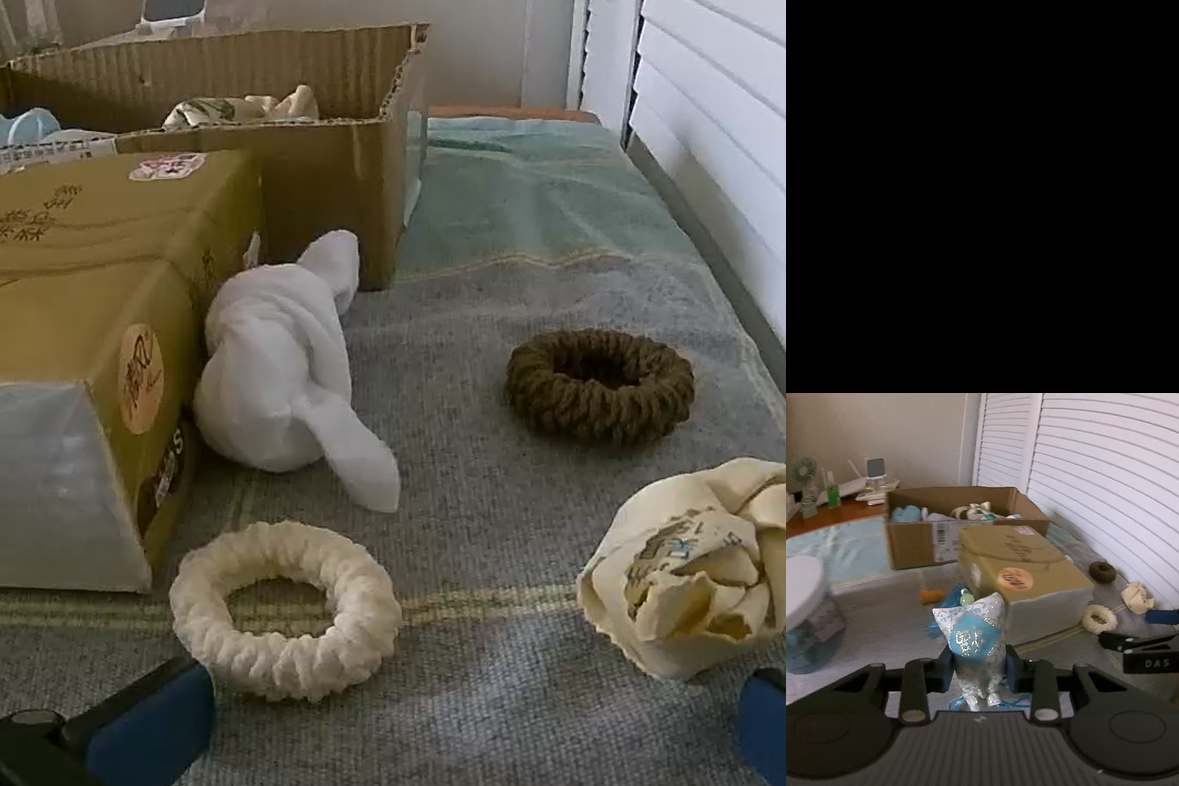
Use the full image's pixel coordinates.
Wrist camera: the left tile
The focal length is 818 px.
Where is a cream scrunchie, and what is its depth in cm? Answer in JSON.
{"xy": [359, 609], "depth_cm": 15.6}
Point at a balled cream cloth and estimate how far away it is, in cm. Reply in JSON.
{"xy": [698, 565], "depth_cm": 14.2}
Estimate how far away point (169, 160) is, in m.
0.221
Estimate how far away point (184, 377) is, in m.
0.185
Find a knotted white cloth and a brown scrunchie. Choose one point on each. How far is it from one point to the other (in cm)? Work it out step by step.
Knotted white cloth: pixel (279, 381), depth ≈ 18.5 cm
Brown scrunchie: pixel (601, 422), depth ≈ 19.4 cm
Difference across the image ≈ 7.6 cm
Depth difference = 19.4 - 18.5 = 0.9 cm
Straight-line distance = √(difference across the image² + depth difference²) = √(7.6² + 0.9²) = 7.7 cm
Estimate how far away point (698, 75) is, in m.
0.346
